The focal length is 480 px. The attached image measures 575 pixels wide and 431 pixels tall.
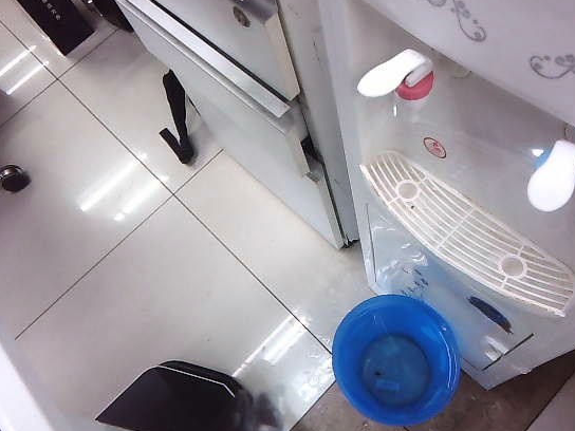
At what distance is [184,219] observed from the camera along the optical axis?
125.9 centimetres

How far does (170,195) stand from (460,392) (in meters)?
0.844

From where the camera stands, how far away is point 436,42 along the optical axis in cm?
27.0

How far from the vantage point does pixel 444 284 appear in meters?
0.618

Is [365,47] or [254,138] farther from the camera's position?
[254,138]

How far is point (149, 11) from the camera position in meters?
0.737

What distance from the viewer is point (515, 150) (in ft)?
1.150

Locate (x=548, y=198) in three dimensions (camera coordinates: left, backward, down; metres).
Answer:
(-0.127, -0.234, -0.009)

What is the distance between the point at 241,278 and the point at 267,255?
0.084 meters

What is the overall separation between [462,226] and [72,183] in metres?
1.229

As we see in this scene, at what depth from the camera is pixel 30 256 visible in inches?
51.91

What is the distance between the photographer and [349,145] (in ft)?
1.637

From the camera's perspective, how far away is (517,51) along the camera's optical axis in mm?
229

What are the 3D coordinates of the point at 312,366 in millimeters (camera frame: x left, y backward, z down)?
(-53, -1037, 324)

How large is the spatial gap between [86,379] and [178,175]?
55.7 cm

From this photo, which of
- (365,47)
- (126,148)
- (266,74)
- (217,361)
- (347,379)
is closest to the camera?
(365,47)

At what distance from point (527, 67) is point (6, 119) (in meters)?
1.696

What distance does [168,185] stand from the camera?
1321mm

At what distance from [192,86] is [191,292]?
510 millimetres

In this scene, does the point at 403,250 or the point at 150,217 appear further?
the point at 150,217

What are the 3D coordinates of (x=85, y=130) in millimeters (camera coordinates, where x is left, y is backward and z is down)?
(618, -1477, -260)

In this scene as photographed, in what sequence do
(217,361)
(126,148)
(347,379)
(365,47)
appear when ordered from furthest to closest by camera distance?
(126,148) > (217,361) > (347,379) > (365,47)
